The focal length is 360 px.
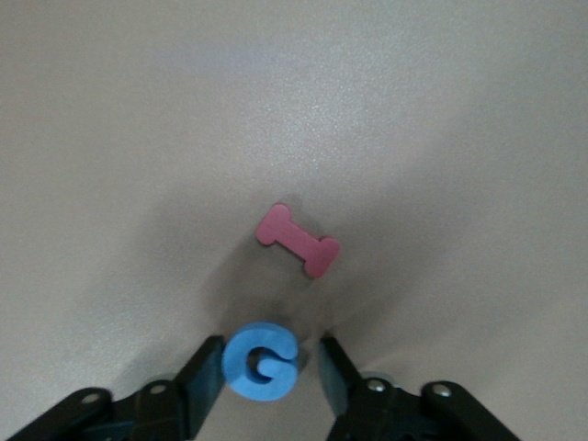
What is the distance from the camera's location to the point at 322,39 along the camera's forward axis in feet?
0.450

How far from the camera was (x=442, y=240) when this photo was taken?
0.145 m

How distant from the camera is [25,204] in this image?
145 millimetres

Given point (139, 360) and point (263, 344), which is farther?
point (139, 360)

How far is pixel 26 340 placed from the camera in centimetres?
15.0

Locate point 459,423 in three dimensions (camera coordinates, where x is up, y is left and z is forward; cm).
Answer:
(-5.3, -4.3, 9.3)

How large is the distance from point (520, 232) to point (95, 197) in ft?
0.571

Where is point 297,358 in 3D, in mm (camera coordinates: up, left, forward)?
(-58, 0, 150)

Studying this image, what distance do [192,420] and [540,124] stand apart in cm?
17.0

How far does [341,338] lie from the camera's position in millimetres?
149

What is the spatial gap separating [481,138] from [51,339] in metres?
0.197

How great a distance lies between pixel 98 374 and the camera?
0.497ft

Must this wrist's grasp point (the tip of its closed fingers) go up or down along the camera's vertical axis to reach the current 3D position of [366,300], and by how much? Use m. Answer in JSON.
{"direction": "up", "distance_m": 0.027}

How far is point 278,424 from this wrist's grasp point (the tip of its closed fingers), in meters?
0.030

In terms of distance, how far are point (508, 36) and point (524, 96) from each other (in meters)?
0.024

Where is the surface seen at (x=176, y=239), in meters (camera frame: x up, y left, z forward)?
(-0.007, 0.049, 0.145)

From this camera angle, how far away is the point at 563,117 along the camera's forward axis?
5.48 inches

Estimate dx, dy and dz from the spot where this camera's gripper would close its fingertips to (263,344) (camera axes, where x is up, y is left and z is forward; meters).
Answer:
(0.015, 0.001, -0.034)

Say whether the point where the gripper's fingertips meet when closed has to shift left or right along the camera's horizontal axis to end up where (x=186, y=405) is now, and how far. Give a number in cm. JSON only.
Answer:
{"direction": "left", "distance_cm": 2.6}

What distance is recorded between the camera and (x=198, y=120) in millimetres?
141

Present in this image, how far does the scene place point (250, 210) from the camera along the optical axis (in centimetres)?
14.4

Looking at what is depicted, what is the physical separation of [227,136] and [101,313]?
91mm

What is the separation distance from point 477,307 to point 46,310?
0.594 ft
